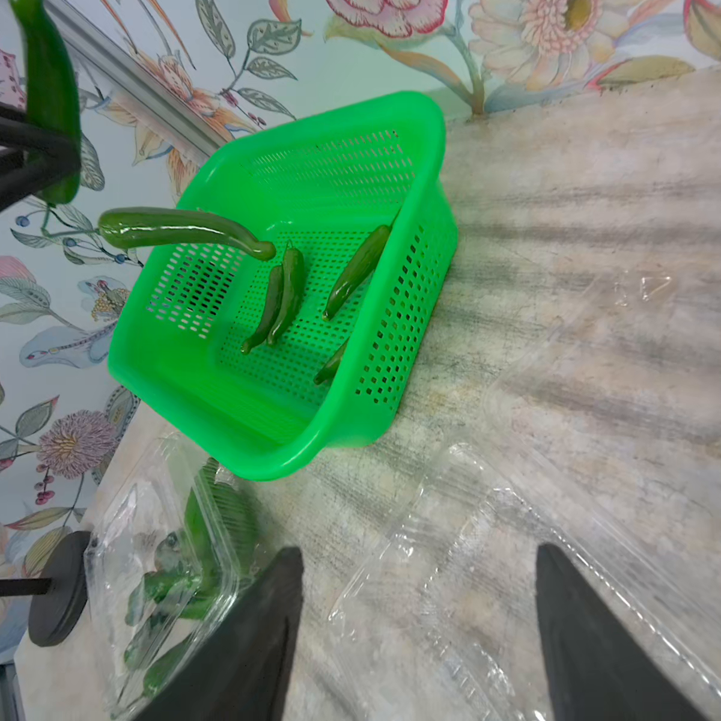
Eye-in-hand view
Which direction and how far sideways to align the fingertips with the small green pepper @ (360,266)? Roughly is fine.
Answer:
Left 5 centimeters.
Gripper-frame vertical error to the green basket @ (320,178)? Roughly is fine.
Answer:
Up 5 centimeters.
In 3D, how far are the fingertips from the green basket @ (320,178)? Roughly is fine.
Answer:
38 centimeters.
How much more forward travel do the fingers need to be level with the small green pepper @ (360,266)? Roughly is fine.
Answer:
29 centimeters.
